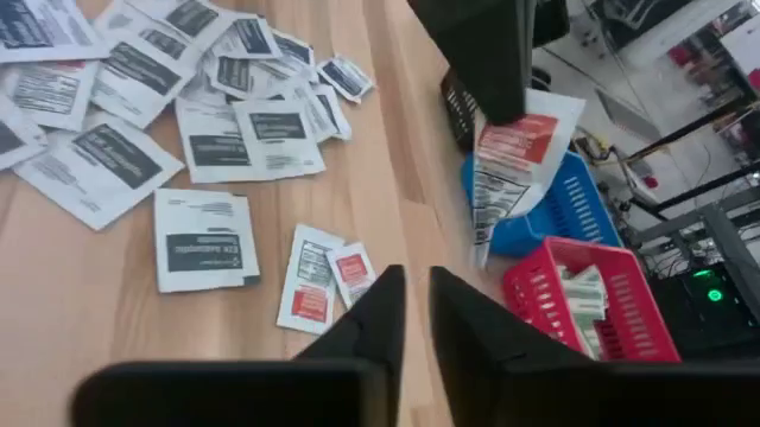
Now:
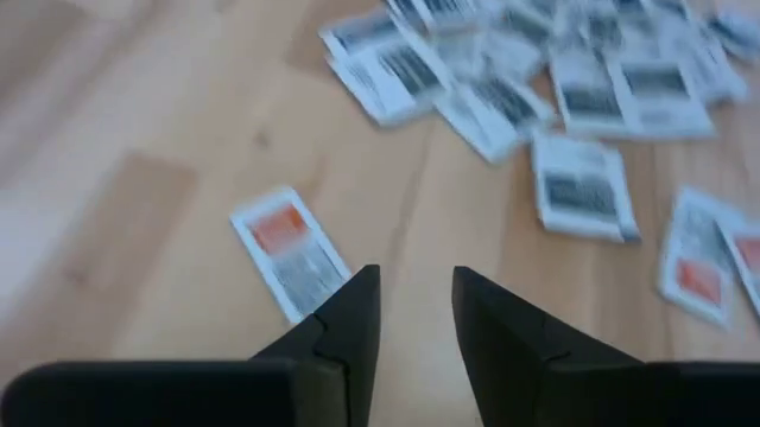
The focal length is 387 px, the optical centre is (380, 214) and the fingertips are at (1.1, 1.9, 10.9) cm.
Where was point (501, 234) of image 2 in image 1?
[114, 305]
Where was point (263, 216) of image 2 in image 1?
out of view
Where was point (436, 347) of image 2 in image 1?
out of view
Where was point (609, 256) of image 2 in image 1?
[236, 303]
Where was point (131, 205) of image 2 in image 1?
out of view
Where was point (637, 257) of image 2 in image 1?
[260, 298]
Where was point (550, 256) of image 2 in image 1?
[173, 317]
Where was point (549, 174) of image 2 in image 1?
[169, 232]
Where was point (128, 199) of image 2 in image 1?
out of view
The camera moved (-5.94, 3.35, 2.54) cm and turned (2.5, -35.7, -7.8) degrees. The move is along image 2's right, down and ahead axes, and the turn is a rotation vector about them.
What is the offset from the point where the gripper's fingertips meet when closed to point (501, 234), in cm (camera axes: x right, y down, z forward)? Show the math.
Match in image 1: (114, 305)
Lens distortion: small
Corrected for the turn = (114, 305) rotated by (-2.5, 35.7, 7.8) degrees = (378, 289)
Shift in x = 378 - 501 = -123 px
Pixels from centre = 378 - 380 = -2 px
Depth = (focal length * move right - pixels from centre * move ahead) / shift = (387 * (-5.94) - (-2) * 2.54) / (-123) = (-2298.78 - (-5.08)) / (-123) = -2293.7 / (-123) = 18.6 cm
Right of the camera = (x - centre x) * depth / focal length = (501 - 380) * 18.6 / 387 = 5.8 cm
Down from the camera = (y - centre y) * depth / focal length = (234 - 214) * 18.6 / 387 = 1.0 cm
Offset = (right, down, depth) - fingertips = (5.8, 1.0, 18.6) - (1.1, 1.9, 10.9) = (4.7, -0.9, 7.7) cm
Between the fingers? no
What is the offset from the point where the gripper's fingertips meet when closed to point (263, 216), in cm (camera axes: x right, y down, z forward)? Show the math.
Match in image 1: out of view, so can't triangulate
Depth ~ 16.8 cm
Right of the camera = (x - centre x) * depth / focal length = (263 - 380) * 16.8 / 387 = -5.1 cm
Down from the camera = (y - centre y) * depth / focal length = (216 - 214) * 16.8 / 387 = 0.1 cm
Offset = (right, down, depth) - fingertips = (-5.1, 0.1, 16.8) - (1.1, 1.9, 10.9) = (-6.2, -1.8, 5.9) cm
Between the fingers? no
